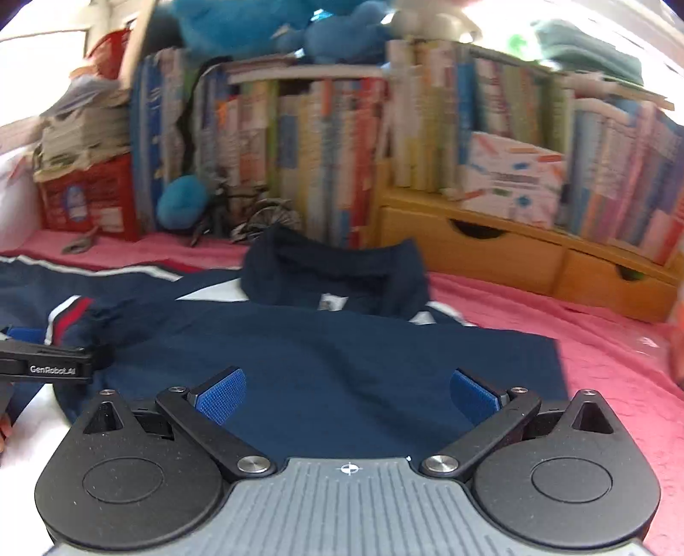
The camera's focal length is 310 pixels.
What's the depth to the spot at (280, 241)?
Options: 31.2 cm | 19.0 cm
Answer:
31.2 cm
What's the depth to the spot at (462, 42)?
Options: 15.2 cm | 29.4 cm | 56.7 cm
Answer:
29.4 cm
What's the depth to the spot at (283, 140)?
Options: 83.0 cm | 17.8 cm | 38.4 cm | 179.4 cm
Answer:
38.4 cm
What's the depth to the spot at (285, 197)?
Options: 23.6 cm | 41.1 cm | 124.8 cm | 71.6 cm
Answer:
41.1 cm
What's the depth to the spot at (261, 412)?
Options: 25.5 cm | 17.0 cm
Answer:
17.0 cm
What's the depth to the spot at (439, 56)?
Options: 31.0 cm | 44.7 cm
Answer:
31.0 cm
